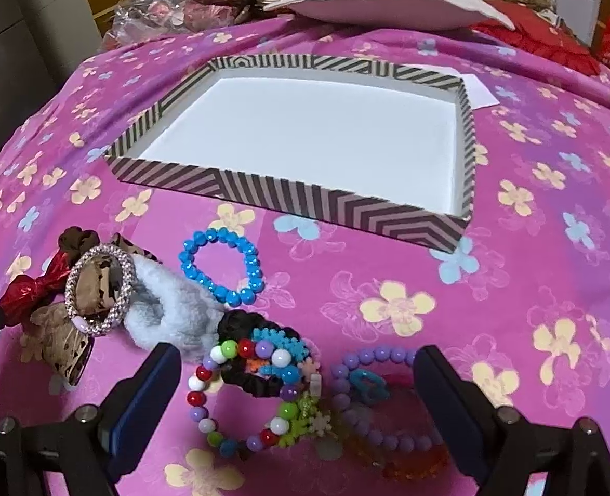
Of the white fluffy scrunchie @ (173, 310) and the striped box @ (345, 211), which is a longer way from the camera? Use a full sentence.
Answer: Between the white fluffy scrunchie @ (173, 310) and the striped box @ (345, 211), the more distant from the lens is the striped box.
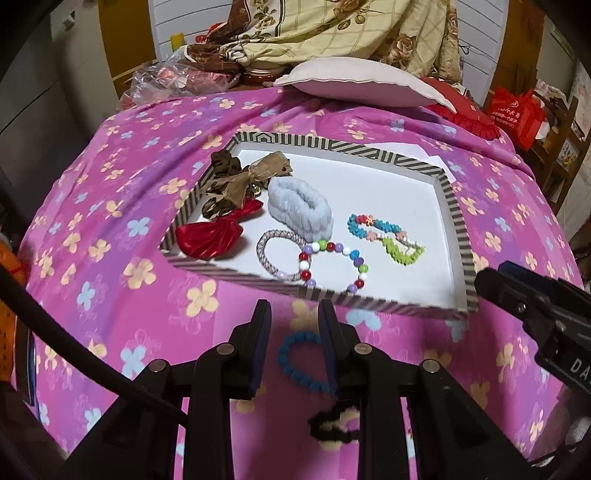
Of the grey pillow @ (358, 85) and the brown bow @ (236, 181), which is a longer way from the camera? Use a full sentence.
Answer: Between the grey pillow @ (358, 85) and the brown bow @ (236, 181), the more distant from the lens is the grey pillow.
